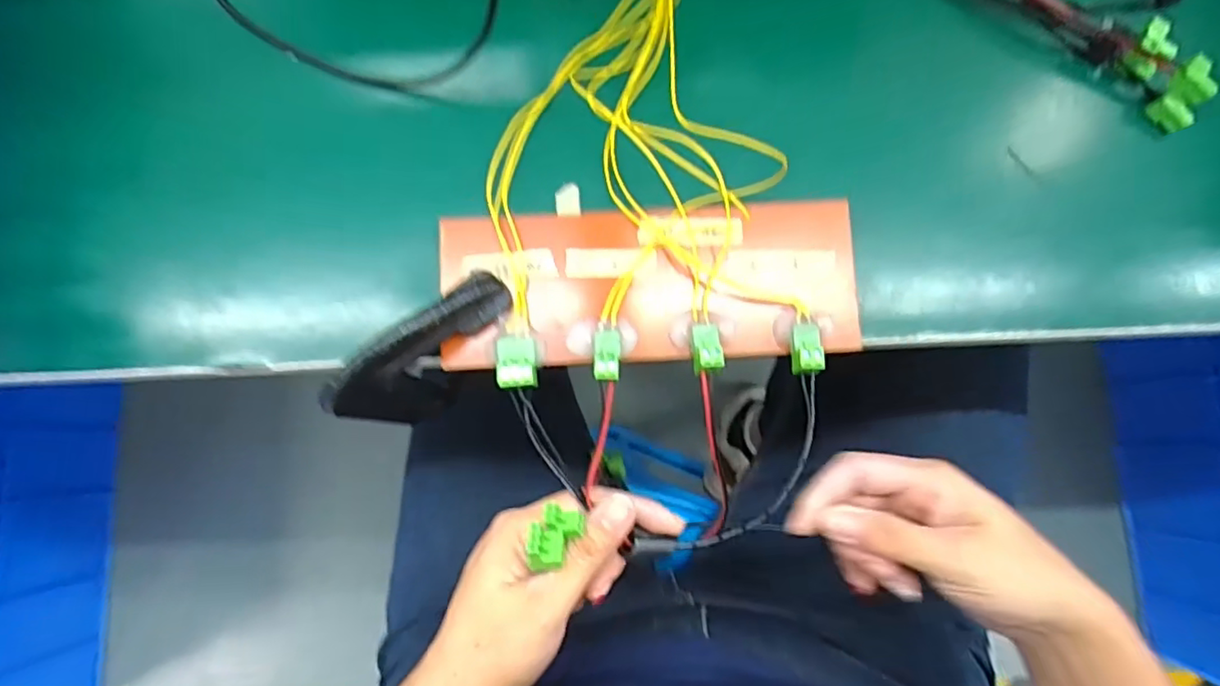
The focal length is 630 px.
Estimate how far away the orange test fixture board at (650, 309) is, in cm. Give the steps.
Opposite edges: (440, 289), (854, 270)
Physical span ≈ 19.6 cm
Span in pixels = √((854 - 440)² + (289 - 270)²) = 414 px
Distance = focal length × physical span / span in pixels = 630 × 19.6 / 414 = 29.8 cm
